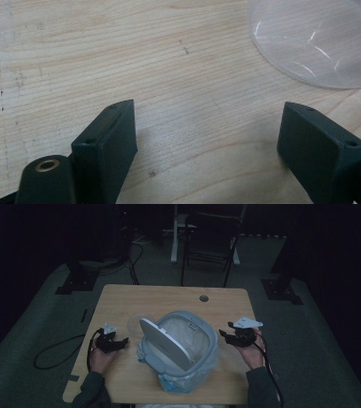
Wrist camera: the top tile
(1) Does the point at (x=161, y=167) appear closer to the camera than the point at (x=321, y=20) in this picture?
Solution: Yes.
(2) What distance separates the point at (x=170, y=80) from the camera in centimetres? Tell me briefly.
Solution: 12.6 cm, roughly.
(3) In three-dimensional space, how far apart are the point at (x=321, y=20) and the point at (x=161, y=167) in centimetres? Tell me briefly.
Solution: Close to 13.7 cm.
